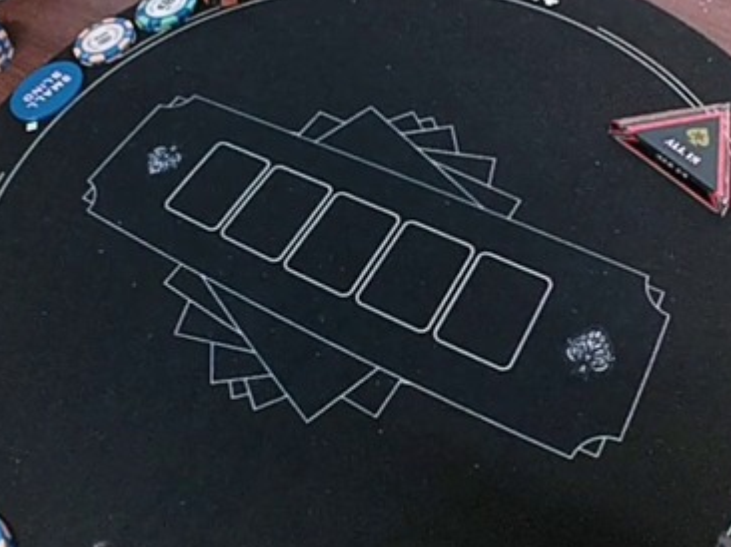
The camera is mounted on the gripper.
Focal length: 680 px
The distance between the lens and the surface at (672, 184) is 289 millimeters.
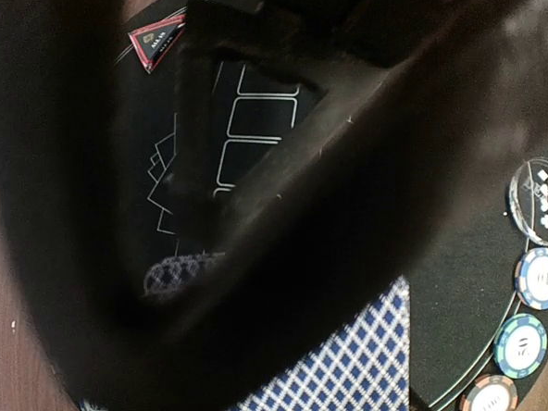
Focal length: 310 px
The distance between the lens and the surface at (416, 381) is 150 millimeters.
